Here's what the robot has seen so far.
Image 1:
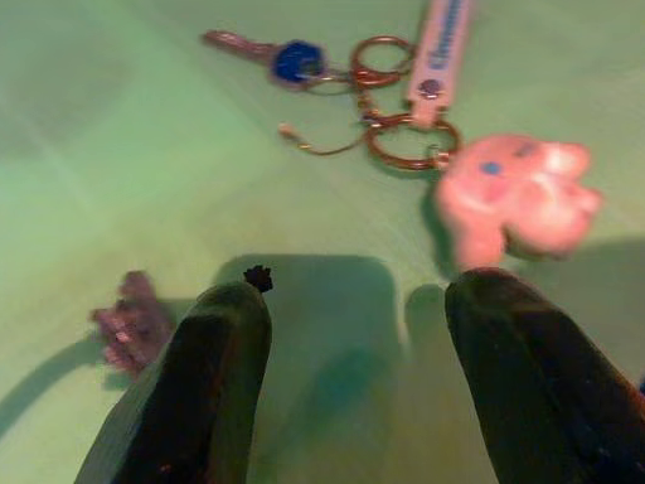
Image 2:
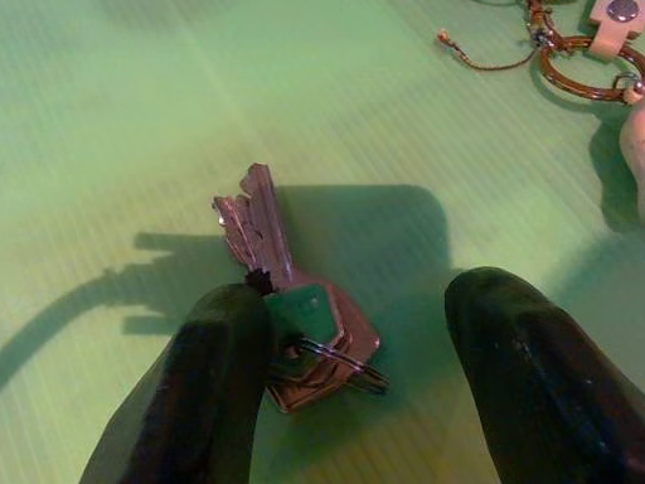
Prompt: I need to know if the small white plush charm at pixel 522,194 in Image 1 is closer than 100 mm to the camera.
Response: nope

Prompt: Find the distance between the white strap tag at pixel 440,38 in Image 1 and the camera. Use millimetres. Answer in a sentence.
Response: In camera coordinates, the white strap tag at pixel 440,38 in Image 1 has a depth of 172 mm.

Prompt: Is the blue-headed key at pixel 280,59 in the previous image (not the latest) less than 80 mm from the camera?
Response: nope

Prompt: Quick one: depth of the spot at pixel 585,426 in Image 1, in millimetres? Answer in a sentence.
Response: Along the camera's viewing axis, the spot at pixel 585,426 in Image 1 is 61 mm out.

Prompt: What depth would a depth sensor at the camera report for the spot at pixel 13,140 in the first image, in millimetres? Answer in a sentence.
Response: The spot at pixel 13,140 in the first image appears at a camera distance of 171 mm.

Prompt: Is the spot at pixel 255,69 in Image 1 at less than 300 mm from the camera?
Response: yep

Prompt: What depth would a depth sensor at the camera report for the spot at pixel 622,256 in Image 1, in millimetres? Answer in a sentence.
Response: Along the camera's viewing axis, the spot at pixel 622,256 in Image 1 is 148 mm out.

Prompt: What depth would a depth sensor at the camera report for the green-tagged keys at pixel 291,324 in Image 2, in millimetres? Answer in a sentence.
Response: The green-tagged keys at pixel 291,324 in Image 2 is at a depth of 105 mm.

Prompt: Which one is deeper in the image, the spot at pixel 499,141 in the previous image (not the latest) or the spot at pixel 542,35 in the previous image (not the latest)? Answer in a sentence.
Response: Between the spot at pixel 542,35 in the previous image (not the latest) and the spot at pixel 499,141 in the previous image (not the latest), the greater distance from the camera belongs to the spot at pixel 542,35 in the previous image (not the latest).

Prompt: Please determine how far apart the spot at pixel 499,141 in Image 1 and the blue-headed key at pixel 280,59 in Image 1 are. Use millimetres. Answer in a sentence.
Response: The spot at pixel 499,141 in Image 1 and the blue-headed key at pixel 280,59 in Image 1 are 82 mm apart.

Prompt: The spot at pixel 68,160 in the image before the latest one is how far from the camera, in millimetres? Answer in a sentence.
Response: As far as I can tell, the spot at pixel 68,160 in the image before the latest one is 166 mm from the camera.

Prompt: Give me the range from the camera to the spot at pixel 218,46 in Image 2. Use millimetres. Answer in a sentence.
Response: The spot at pixel 218,46 in Image 2 is at a depth of 150 mm.

